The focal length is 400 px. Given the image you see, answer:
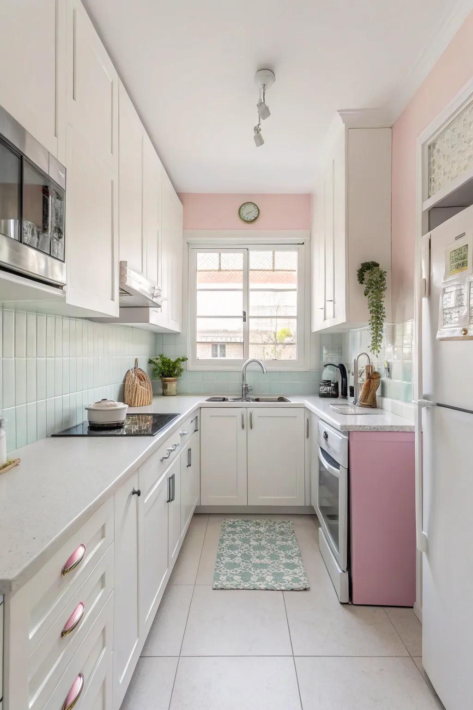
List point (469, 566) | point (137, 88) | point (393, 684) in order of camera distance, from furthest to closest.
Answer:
point (137, 88) > point (393, 684) > point (469, 566)

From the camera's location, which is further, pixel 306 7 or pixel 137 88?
pixel 137 88

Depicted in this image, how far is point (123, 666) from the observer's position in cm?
127

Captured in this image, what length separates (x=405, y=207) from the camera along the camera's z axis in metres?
2.26

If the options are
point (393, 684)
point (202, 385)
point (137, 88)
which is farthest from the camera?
point (202, 385)

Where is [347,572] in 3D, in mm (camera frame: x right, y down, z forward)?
(562, 1105, 2012)

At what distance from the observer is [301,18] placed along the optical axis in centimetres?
167

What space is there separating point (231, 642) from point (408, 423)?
51.6 inches

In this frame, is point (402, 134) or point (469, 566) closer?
point (469, 566)

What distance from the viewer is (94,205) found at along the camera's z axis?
5.14 feet

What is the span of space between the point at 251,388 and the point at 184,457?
1.23 metres

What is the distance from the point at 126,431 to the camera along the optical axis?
5.99ft

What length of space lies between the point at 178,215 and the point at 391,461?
2.60m

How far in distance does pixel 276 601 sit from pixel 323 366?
207cm

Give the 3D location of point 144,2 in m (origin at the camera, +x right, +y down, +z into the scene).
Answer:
(-0.37, -1.42, 1.60)

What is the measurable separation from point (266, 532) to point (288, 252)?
2.40 metres

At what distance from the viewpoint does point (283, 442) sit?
3064 millimetres

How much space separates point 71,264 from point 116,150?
786mm

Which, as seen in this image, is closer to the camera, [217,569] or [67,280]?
[67,280]

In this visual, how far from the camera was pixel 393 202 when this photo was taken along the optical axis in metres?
2.42

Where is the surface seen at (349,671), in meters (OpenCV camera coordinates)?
(0.45, 1.25, 1.56)

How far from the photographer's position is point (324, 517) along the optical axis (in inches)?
96.5

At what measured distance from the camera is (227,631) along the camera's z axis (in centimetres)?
180
